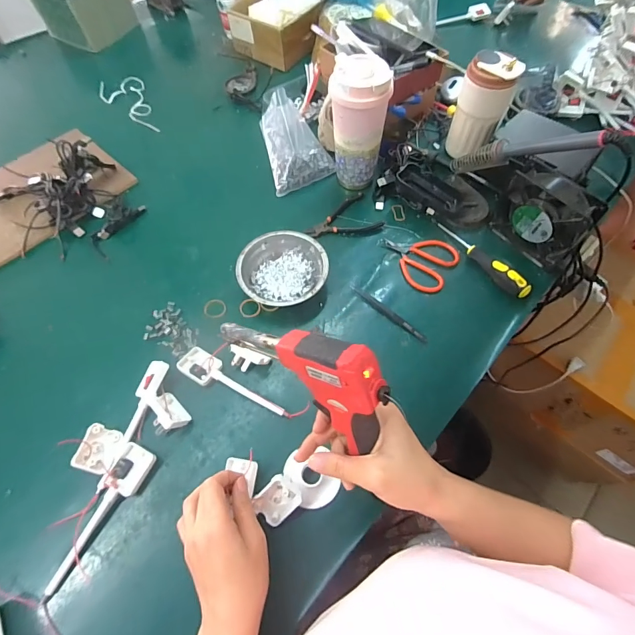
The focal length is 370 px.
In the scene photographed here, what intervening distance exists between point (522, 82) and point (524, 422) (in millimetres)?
899

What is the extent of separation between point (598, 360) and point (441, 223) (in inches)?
19.97

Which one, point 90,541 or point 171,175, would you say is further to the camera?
point 171,175

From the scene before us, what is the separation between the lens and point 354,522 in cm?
40.3

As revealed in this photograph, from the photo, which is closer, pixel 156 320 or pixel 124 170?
pixel 156 320

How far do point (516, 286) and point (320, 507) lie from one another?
1.263ft

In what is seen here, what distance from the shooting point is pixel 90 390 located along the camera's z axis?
0.492 m

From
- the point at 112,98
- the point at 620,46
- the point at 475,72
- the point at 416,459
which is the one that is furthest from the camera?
the point at 112,98

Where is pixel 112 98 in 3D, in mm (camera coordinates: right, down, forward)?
(-424, -456, 750)

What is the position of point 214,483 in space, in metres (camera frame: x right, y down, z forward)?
(-0.099, 0.158, 0.365)

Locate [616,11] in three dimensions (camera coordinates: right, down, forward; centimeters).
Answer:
(52.5, -53.9, 61.0)

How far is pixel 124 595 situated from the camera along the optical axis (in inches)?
15.19

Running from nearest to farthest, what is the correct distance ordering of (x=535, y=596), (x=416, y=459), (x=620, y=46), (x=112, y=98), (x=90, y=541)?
(x=535, y=596) < (x=416, y=459) < (x=90, y=541) < (x=620, y=46) < (x=112, y=98)

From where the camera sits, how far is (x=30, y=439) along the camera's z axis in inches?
18.42

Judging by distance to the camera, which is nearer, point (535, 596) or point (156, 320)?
point (535, 596)

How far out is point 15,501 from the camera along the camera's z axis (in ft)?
1.419

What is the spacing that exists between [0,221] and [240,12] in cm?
62.9

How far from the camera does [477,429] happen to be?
100.9cm

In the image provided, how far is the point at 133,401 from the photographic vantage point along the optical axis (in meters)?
0.483

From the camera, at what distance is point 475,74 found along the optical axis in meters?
0.526

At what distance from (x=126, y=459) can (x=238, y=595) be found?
0.665ft

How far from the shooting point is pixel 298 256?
56.6cm

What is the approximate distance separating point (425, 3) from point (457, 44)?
26.0cm
